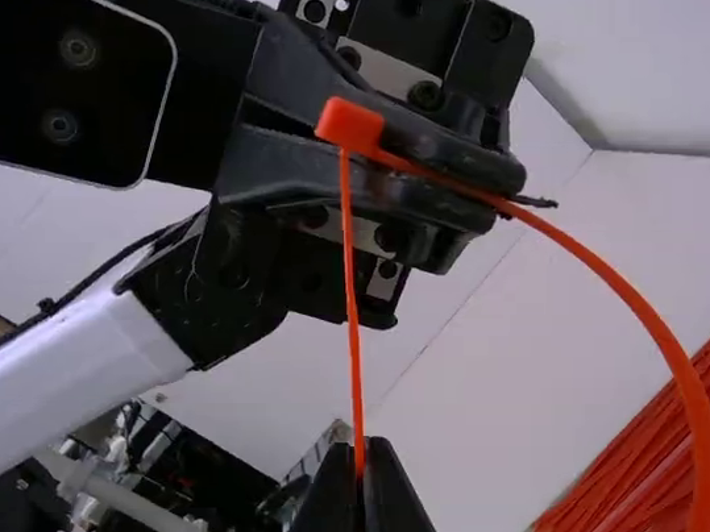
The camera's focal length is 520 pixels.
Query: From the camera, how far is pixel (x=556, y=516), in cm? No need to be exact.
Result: Maybe 48 cm.
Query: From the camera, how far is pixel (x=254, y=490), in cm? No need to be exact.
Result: Maybe 189 cm.
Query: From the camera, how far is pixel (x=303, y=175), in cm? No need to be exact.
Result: Maybe 9 cm.
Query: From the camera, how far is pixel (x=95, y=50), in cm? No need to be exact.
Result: Maybe 12 cm.
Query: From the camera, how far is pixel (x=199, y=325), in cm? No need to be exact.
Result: Maybe 23 cm.
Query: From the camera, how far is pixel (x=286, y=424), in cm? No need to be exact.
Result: Maybe 86 cm.
